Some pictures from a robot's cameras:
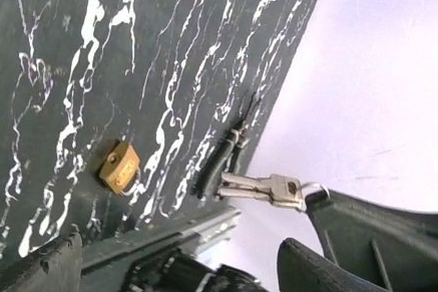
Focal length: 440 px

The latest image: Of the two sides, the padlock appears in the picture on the left.
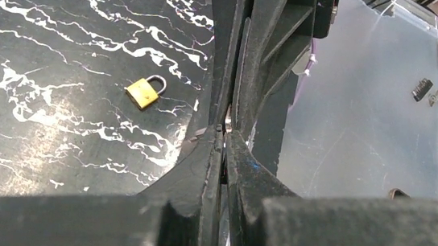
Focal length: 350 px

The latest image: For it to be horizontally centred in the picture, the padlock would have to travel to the right.
